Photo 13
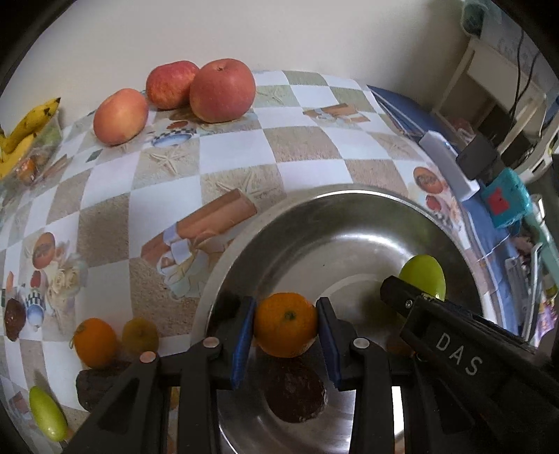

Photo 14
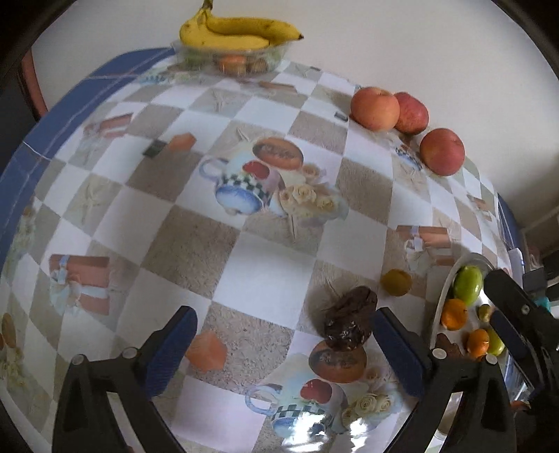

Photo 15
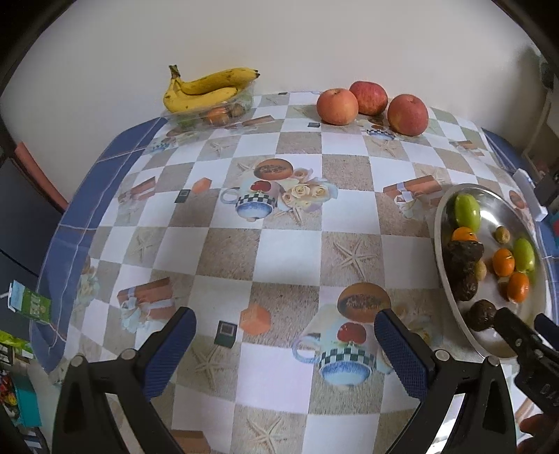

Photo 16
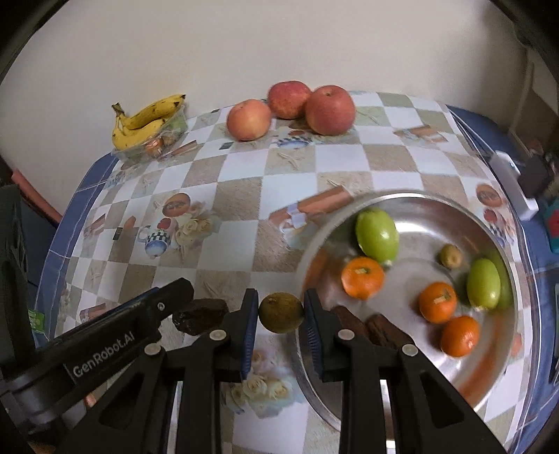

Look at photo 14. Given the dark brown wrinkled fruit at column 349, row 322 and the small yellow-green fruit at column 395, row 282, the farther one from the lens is the small yellow-green fruit.
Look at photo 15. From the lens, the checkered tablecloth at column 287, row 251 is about 22.0 cm away.
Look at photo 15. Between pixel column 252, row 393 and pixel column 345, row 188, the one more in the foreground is pixel column 252, row 393.
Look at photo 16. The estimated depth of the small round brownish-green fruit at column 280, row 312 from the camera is 11.6 cm.
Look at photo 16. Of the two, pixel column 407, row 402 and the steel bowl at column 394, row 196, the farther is the steel bowl at column 394, row 196.
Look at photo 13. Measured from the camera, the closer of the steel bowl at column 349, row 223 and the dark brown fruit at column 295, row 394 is the dark brown fruit.
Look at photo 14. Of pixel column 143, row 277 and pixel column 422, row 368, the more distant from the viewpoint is pixel column 143, row 277.
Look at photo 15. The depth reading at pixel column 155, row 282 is 22.0 cm.
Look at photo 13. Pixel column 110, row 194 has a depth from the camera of 14.6 cm.
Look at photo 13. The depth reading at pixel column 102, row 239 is 13.2 cm.
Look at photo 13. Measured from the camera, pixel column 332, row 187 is 14.4 cm away.
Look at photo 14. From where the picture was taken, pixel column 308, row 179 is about 20.1 cm away.
